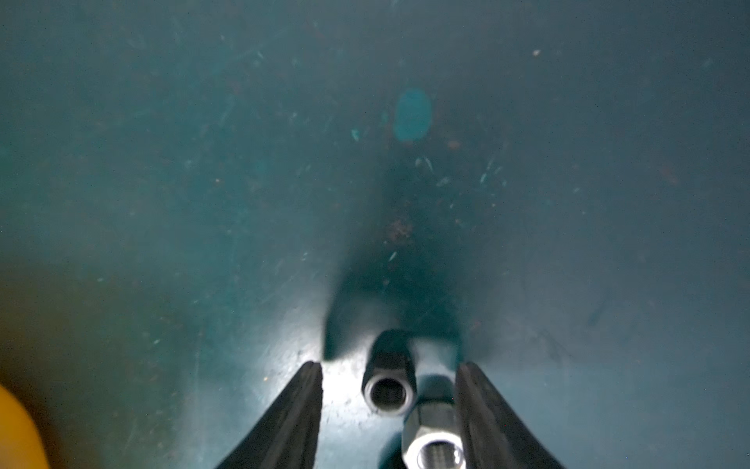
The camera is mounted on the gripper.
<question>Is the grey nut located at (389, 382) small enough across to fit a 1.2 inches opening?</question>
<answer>Yes.</answer>
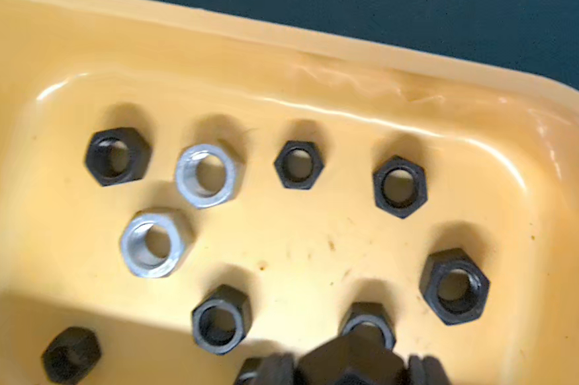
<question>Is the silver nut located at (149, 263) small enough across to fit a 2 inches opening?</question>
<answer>Yes.</answer>
